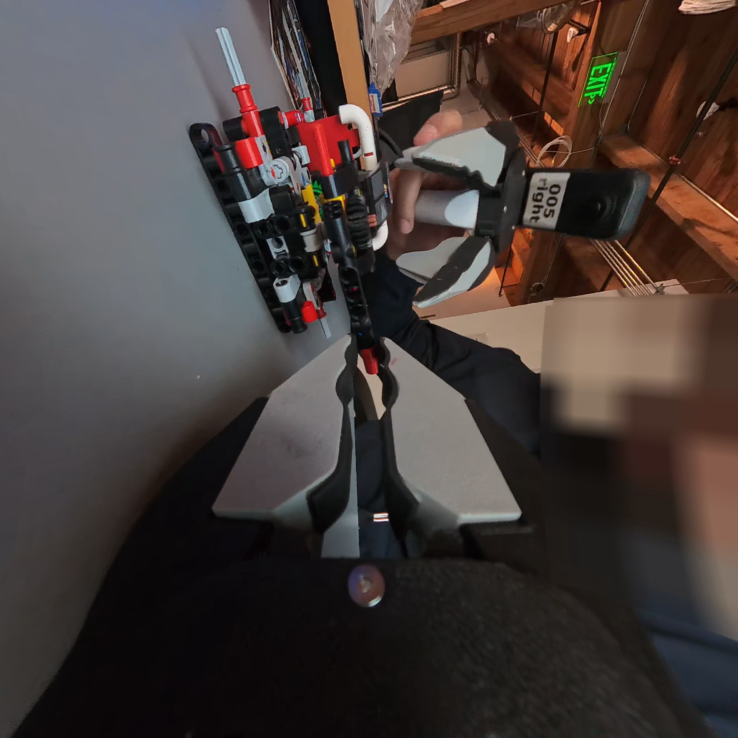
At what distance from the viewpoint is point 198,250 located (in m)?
0.105

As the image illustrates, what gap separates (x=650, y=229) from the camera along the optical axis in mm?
3116

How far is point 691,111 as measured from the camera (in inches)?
104.66

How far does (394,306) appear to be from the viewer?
1.261 ft

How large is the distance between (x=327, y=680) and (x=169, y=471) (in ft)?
0.200

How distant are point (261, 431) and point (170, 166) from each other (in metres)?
0.089

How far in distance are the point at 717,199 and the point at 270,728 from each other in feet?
13.446

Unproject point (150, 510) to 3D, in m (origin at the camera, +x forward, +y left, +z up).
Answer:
(0.064, 0.045, -0.029)

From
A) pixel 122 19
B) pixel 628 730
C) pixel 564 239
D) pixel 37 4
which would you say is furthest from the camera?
pixel 564 239

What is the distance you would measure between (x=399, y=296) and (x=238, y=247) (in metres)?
0.257

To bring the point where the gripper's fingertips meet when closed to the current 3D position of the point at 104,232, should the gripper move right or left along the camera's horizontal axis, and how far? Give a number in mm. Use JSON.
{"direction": "left", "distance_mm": 61}

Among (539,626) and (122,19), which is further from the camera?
(122,19)

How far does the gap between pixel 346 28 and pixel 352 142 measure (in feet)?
1.268

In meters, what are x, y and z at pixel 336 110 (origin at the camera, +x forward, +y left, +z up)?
(0.473, 0.050, 0.395)

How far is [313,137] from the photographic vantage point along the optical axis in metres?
0.124

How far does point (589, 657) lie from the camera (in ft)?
0.139

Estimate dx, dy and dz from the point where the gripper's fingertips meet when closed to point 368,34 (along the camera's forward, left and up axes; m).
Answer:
(0.313, 0.000, 0.488)

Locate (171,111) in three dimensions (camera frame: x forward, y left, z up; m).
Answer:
(0.102, 0.065, 0.085)

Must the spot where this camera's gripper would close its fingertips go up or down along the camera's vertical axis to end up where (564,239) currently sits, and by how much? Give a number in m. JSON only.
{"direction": "up", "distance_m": 1.697}

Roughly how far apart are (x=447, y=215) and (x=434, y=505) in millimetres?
238

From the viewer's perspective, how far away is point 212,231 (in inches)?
4.55

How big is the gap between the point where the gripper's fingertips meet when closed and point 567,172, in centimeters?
21.0

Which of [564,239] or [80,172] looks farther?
[564,239]

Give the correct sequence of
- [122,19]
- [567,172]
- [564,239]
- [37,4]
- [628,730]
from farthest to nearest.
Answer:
[564,239]
[567,172]
[122,19]
[37,4]
[628,730]

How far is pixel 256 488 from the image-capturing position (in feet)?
0.226

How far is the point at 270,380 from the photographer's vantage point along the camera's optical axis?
0.144m

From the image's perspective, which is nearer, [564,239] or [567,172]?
[567,172]
